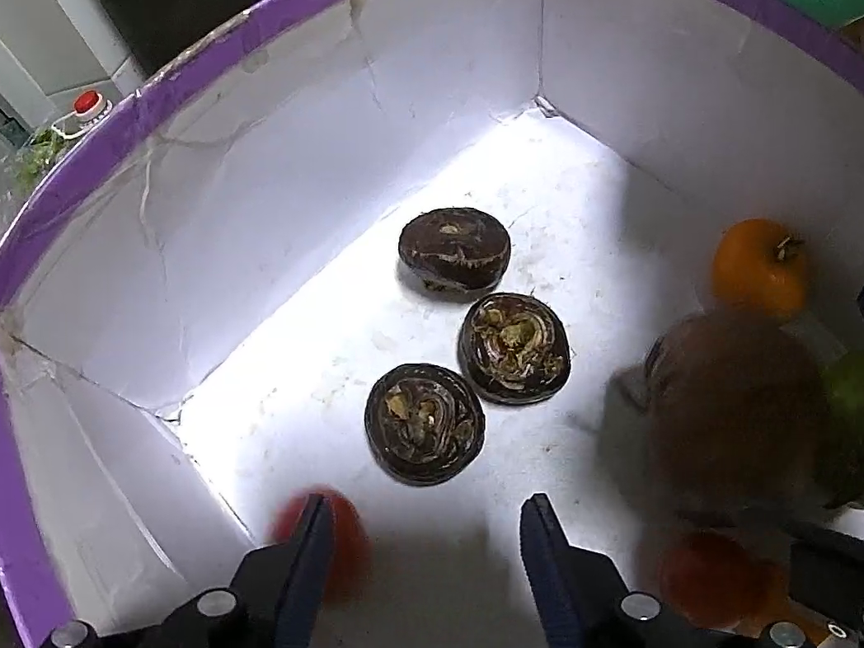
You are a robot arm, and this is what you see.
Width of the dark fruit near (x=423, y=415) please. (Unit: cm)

4.0 cm

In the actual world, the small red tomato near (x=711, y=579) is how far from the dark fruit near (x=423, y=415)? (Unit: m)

Looks like 0.110 m.

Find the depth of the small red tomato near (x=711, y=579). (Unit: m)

About 0.134 m.

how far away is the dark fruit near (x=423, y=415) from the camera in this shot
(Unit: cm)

16.3 cm from the camera.

